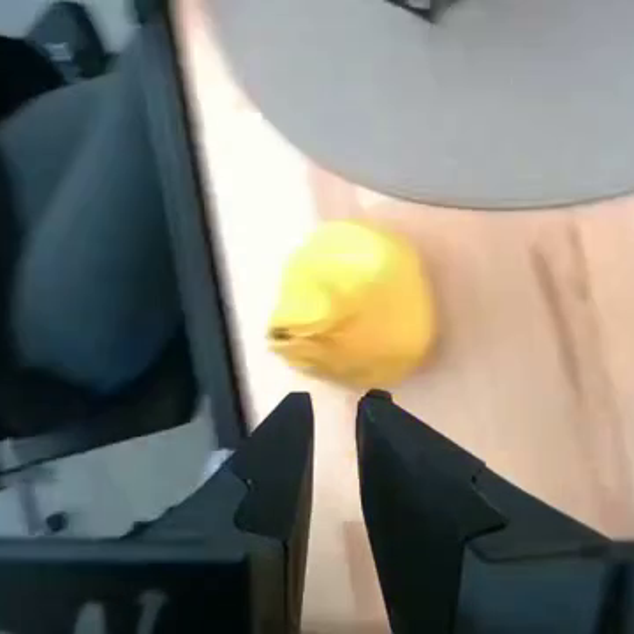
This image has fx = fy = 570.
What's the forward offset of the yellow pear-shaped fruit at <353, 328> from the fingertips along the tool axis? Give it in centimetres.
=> Approx. 11.0 centimetres.
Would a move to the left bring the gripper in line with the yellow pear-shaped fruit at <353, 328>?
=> No.
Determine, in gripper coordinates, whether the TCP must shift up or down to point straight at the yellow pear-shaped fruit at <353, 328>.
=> Down.
